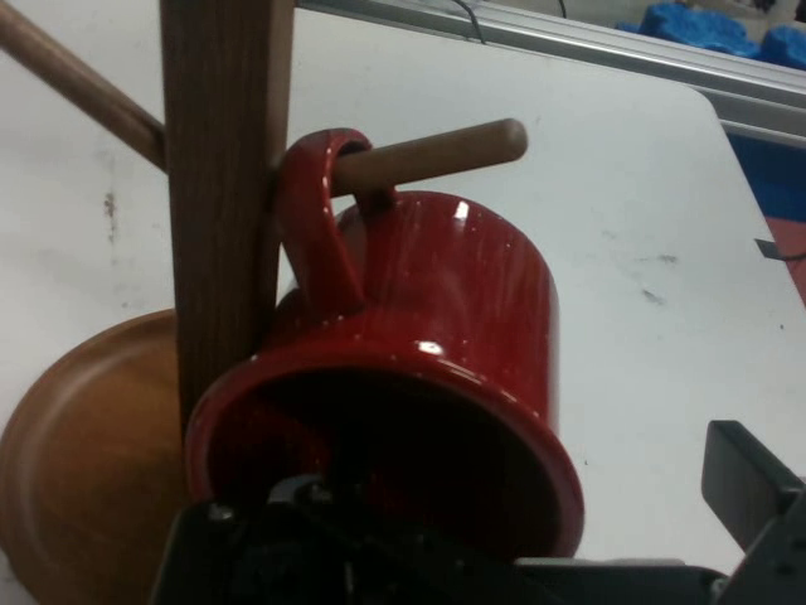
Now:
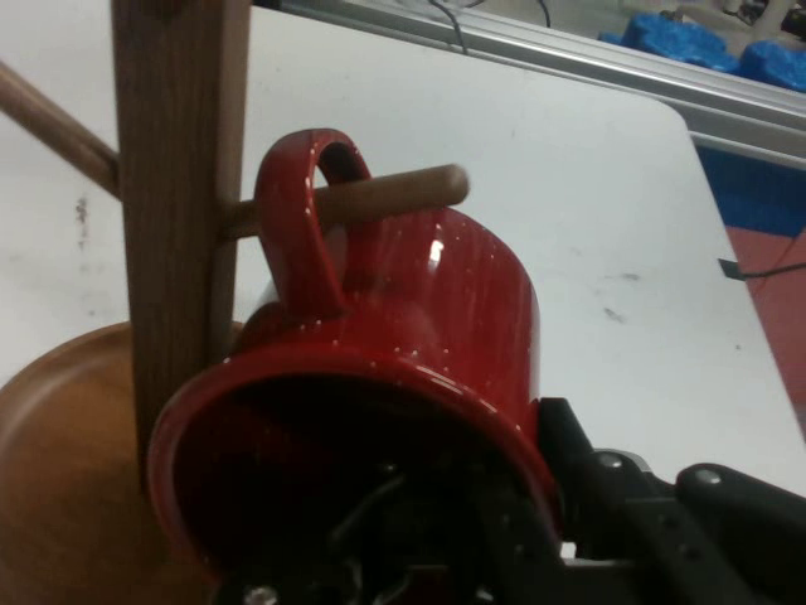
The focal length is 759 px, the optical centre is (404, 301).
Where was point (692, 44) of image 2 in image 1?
[711, 31]
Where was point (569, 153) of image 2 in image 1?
[597, 138]
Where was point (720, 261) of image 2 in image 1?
[758, 241]
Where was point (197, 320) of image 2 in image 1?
[243, 295]
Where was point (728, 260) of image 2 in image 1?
[765, 240]
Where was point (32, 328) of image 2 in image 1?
[66, 321]
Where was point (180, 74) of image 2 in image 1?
[229, 28]
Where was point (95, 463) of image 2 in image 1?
[135, 452]
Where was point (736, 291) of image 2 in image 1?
[775, 272]
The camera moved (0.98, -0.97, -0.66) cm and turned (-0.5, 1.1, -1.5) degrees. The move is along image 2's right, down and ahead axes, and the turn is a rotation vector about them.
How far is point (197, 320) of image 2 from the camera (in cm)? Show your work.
Match in image 1: (243, 295)
Lens distortion: small
With the camera's turn undone = (243, 295) rotated by (0.5, -1.1, 1.5) degrees = (228, 284)
Shift in y = 284 - 320 = -36 px
Pixels from centre = 284 - 301 = -17 px
Depth = (focal length * move down - pixels from centre * move ahead) / shift = (759 * (-0.97) - (-17) * (-0.66)) / (-36) = (-736.23 - 11.22) / (-36) = -747.45 / (-36) = 20.8 cm
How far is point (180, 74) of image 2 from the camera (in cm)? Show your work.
Match in image 1: (229, 28)
Lens distortion: small
With the camera's turn undone = (229, 28) rotated by (0.5, -1.1, 1.5) degrees = (220, 15)
Shift in y = 15 - 74 = -59 px
Pixels from centre = 15 - 301 = -286 px
Depth = (focal length * move down - pixels from centre * move ahead) / shift = (759 * (-0.97) - (-286) * (-0.66)) / (-59) = (-736.23 - 188.76) / (-59) = -924.99 / (-59) = 15.7 cm
